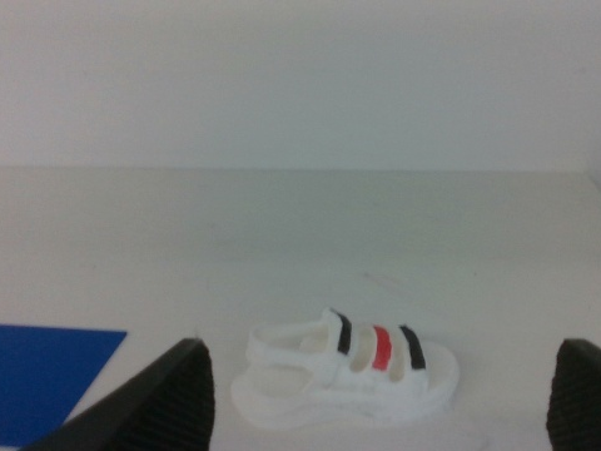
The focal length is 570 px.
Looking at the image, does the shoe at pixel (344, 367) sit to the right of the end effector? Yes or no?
no
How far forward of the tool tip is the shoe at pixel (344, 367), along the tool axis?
approx. 168 millimetres
